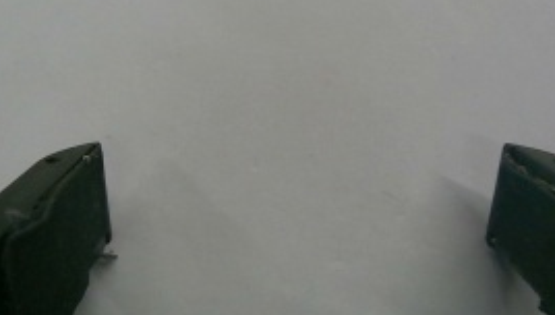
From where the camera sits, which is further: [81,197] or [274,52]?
[274,52]

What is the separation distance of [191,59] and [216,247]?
0.055 m

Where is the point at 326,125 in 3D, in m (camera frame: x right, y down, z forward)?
(0.013, -0.009, 0.123)

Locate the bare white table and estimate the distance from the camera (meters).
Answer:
[268,48], 0.132 meters

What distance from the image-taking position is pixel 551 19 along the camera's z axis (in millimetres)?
141

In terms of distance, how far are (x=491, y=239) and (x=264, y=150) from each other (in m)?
0.058

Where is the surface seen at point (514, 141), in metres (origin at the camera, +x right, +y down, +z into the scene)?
(0.064, -0.004, 0.123)

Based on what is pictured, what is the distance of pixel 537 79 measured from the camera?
0.431 ft

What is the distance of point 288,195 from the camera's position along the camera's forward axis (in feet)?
0.375

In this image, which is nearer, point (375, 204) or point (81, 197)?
point (81, 197)

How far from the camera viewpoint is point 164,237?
0.355 feet

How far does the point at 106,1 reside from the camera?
0.136 meters

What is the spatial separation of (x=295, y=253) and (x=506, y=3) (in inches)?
4.13

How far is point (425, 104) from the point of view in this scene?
0.126 meters

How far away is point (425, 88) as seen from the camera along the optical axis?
0.422 feet

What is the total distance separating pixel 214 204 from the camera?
11.2 centimetres

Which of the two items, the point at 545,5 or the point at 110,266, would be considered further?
the point at 545,5

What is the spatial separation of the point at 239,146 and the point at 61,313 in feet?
0.202
